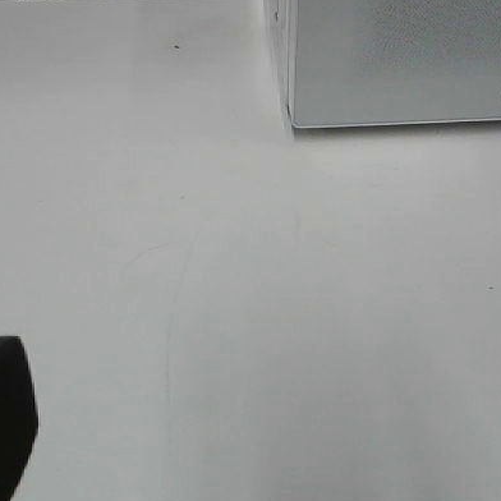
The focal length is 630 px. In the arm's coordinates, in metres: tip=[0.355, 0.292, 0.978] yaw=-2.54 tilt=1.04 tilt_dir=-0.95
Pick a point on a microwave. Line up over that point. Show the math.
Microwave: at (390, 38)
Going straight down, the gripper lands: below the image
Error right in the image ≈ 0.083 m
Error up in the image ≈ 0.360 m
Image right, in the arm's axes = (cos(yaw), sin(yaw)) = (cos(-2.54), sin(-2.54)) = (-0.824, -0.566)
Image up, in the arm's axes = (-sin(yaw), cos(yaw)) = (0.566, -0.824)
Move = error right · image right + error up · image up = 0.083 · (-0.824, -0.566) + 0.360 · (0.566, -0.824) = (0.135, -0.344) m
Target = tip + move = (0.355, 0.292) + (0.135, -0.344) = (0.490, -0.052) m
Distance to move = √(0.135² + (-0.344)²) = 0.370 m
Lined up to begin with (within 0.02 m)? 0.370 ≥ 0.02, so no
